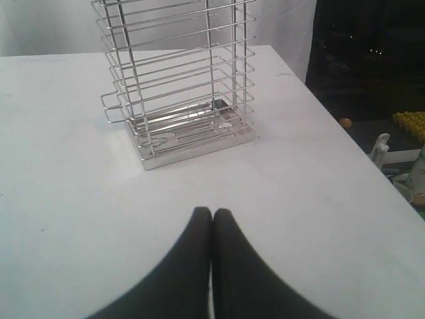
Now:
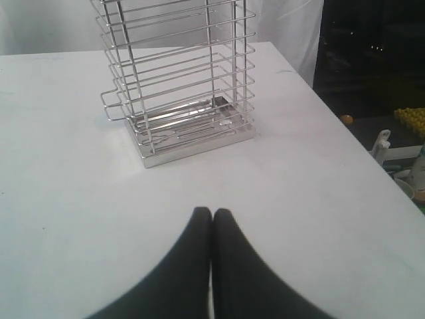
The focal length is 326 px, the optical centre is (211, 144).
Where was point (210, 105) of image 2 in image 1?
[209, 107]
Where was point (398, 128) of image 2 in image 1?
[397, 132]
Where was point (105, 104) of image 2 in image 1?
[105, 106]
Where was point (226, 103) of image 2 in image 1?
[226, 106]
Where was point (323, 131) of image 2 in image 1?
[322, 134]
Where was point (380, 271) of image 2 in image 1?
[378, 275]
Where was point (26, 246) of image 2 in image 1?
[25, 248]
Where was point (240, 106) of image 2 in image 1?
[240, 108]
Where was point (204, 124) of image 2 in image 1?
[204, 127]
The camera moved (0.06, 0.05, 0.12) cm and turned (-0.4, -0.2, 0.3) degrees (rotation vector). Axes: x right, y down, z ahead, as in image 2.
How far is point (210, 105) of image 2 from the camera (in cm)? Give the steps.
Same point in image 1: (209, 107)
Lens distortion: small
Without the rotation = (209, 107) rotated by (0.4, 0.2, -0.3) degrees = (210, 105)
Parallax in x = 210 - 210 = 0 px, too small to triangulate
Estimated depth: about 50.1 cm
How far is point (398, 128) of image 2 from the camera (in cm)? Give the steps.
Same point in image 1: (397, 132)
Lens distortion: small
Without the rotation = (397, 132) rotated by (0.4, 0.2, -0.3) degrees = (398, 129)
Parallax in y = 129 - 128 = 1 px, too small to triangulate
Estimated depth: about 186.9 cm
